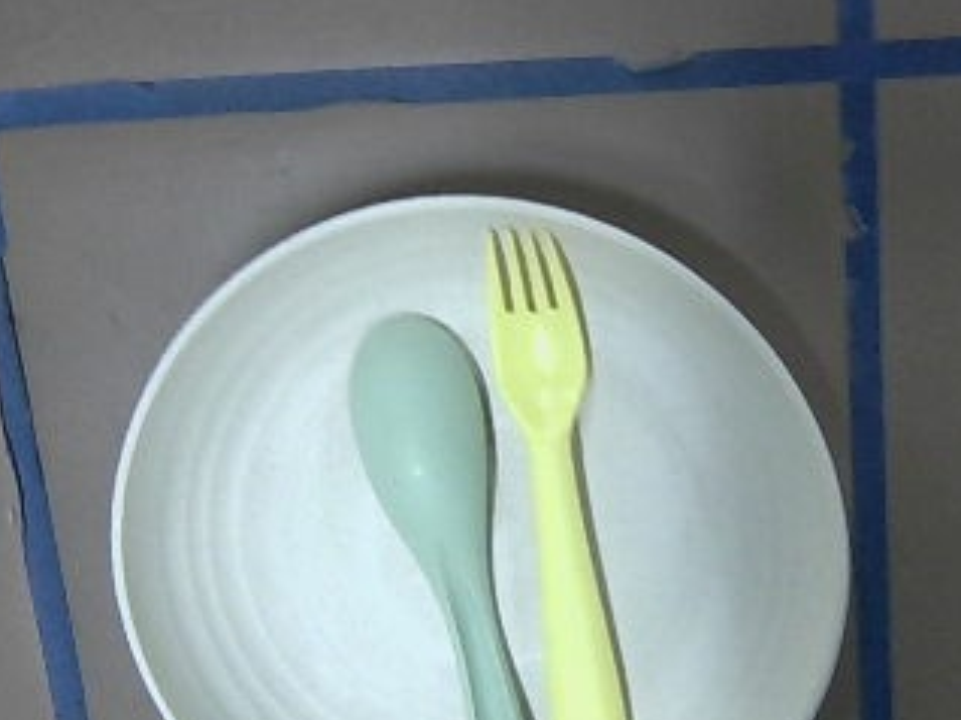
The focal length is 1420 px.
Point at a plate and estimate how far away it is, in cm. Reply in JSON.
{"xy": [282, 618], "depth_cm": 41.7}
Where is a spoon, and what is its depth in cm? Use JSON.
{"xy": [415, 397], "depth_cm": 39.0}
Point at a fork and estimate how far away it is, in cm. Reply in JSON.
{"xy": [536, 328], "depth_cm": 39.1}
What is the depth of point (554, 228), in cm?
38.2
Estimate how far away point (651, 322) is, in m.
0.396
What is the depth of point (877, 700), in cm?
42.6
